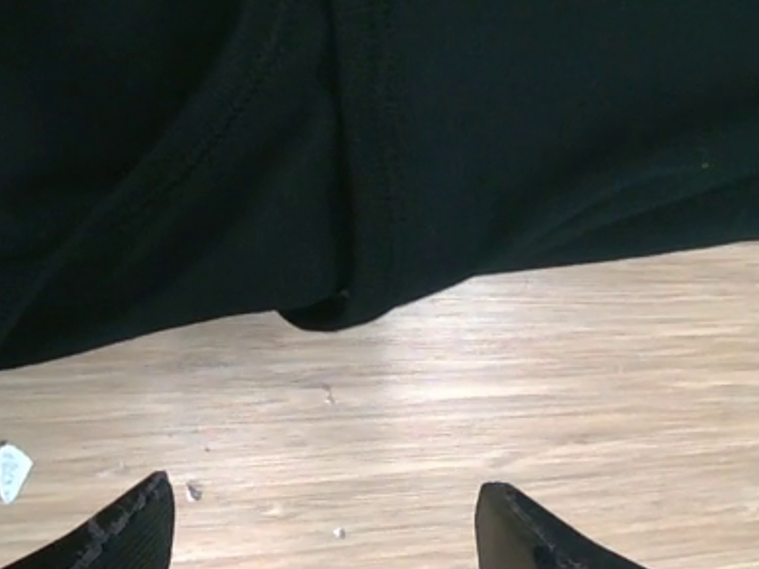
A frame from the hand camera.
If this photo were flipped left-to-right, on which side would the black cloth seen at column 12, row 144 appear, right or left?
A) left B) right
B
If this photo were mirrored horizontally, on which side of the small pale scrap seen at column 12, row 464 would the gripper appear, left or right?
A) left B) right
A
